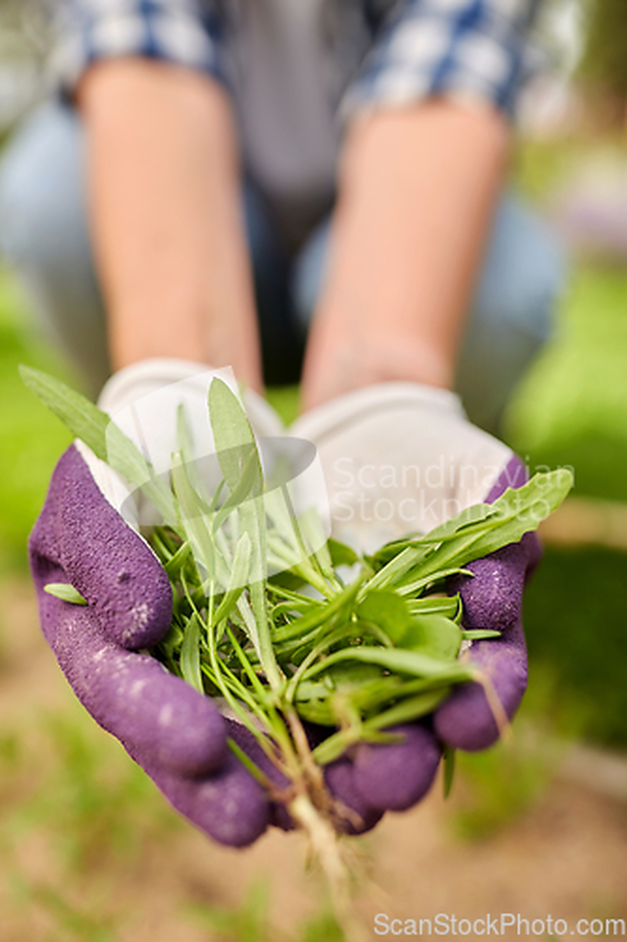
the green leaf at x=247, y=511 len (centimeters): 12.5
the green leaf at x=247, y=511 / the purple gardening glove at x=140, y=613 distance (centimeters): 6.1
the green leaf at x=247, y=511 distance to camera (centimeters): 43.5
the purple gardening glove at x=140, y=613 distance from viewpoint (centimeters): 40.3
